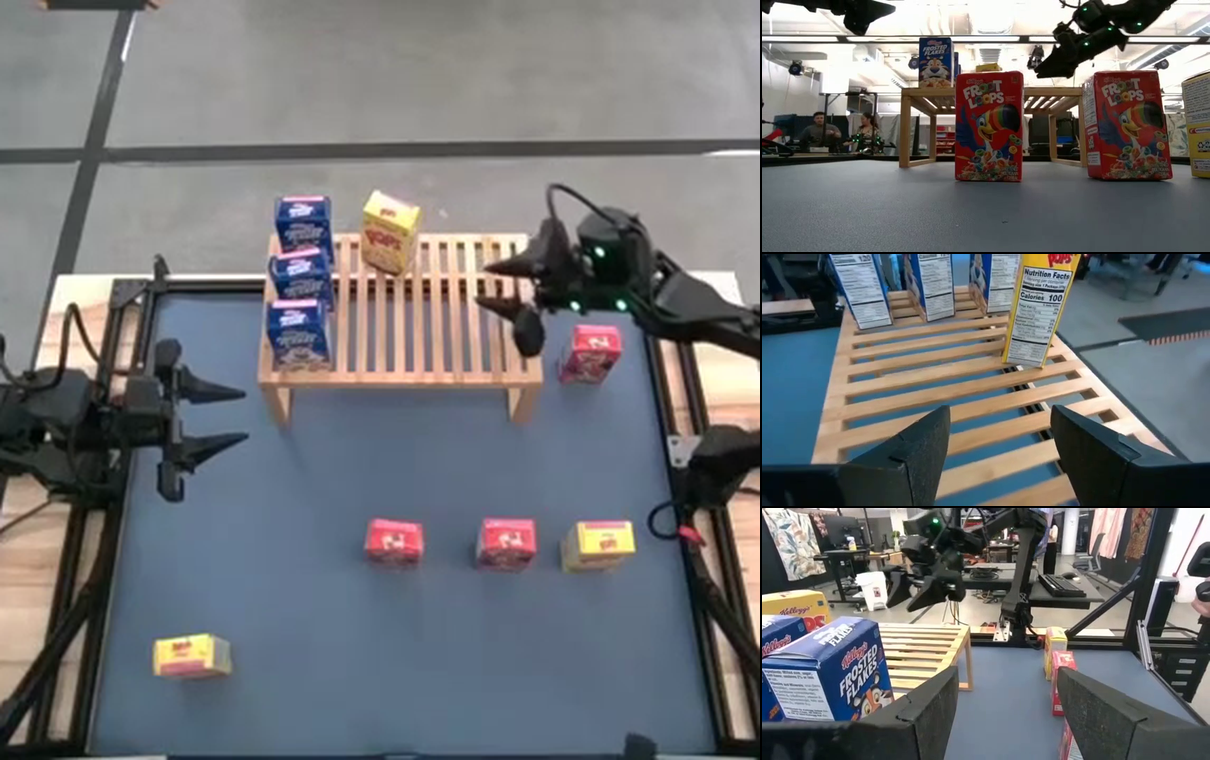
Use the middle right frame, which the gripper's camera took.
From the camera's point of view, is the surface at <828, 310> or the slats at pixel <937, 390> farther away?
The surface at <828, 310> is the farther one.
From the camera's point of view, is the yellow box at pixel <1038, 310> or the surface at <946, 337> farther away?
The surface at <946, 337> is the farther one.
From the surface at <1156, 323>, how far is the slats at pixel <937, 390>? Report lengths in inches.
It comes to 109.9 inches.
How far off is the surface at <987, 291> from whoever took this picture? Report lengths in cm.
It's 28.5 centimeters away.
